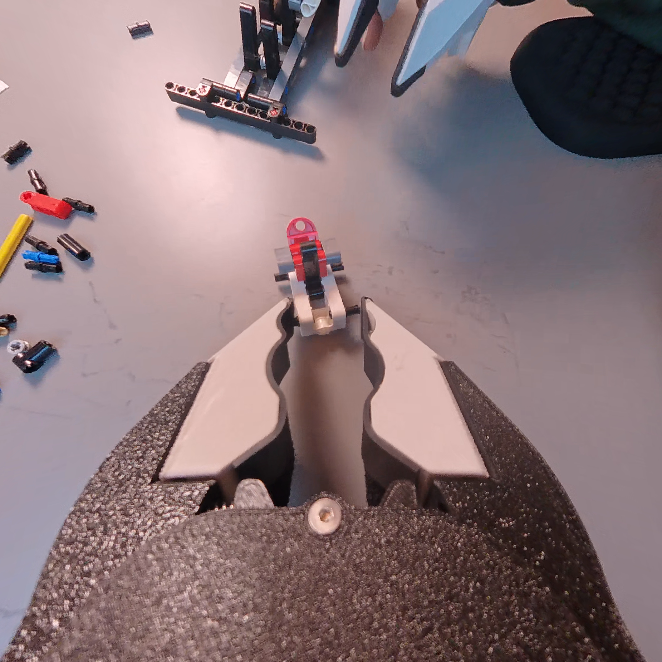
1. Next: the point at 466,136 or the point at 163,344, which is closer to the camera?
The point at 163,344.
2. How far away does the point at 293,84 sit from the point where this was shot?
Approximately 21.5 cm.
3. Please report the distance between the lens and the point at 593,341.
Approximately 16.9 cm.
